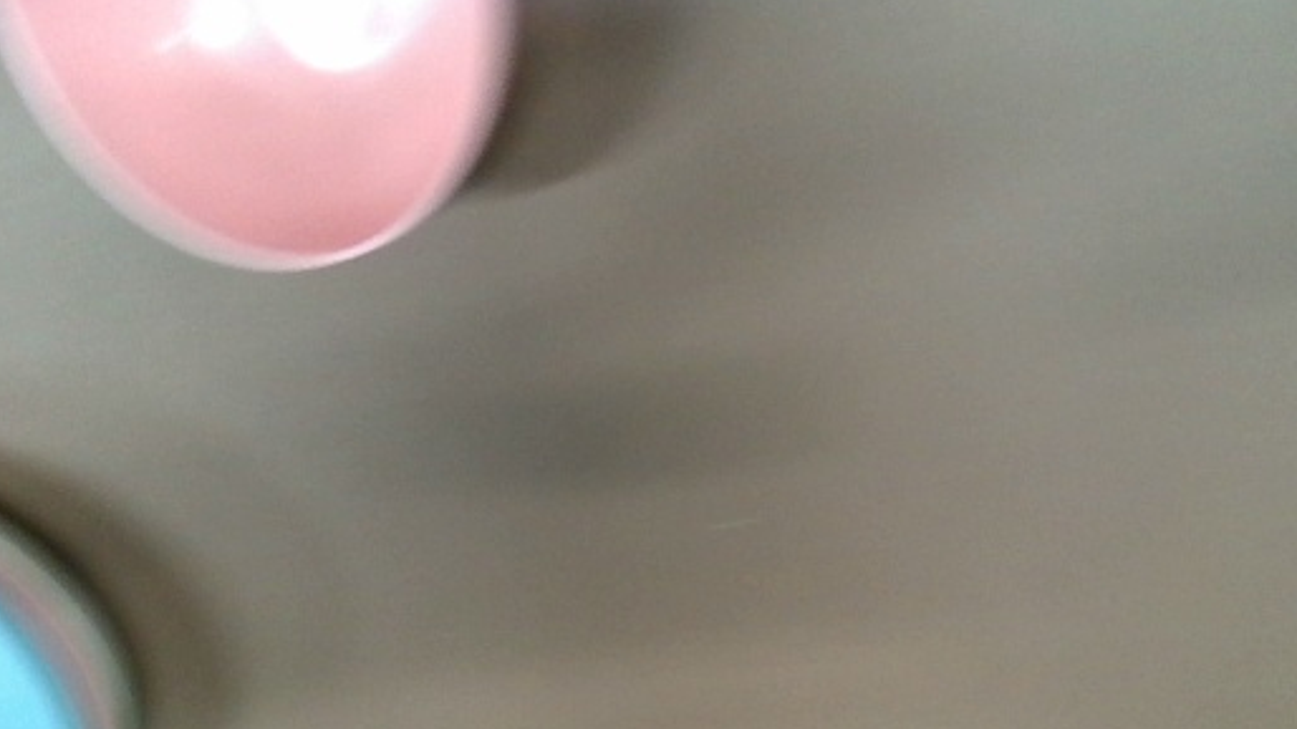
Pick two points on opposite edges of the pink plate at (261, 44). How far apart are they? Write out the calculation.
Actual size ≈ 14.1 cm
Edge pixels: (8, 63), (508, 63)
Size in the image = 508 - 8 = 500 px
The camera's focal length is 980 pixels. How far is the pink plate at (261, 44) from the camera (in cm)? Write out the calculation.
Depth = focal length × actual size / size in the image = 980 × 14.1 / 500 = 27.6 cm
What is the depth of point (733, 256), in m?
0.31
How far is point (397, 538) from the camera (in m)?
0.39
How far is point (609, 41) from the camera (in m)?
0.28
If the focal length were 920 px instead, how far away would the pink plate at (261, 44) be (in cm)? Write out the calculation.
Depth = focal length × actual size / size in the image = 920 × 14.1 / 500 = 25.9 cm
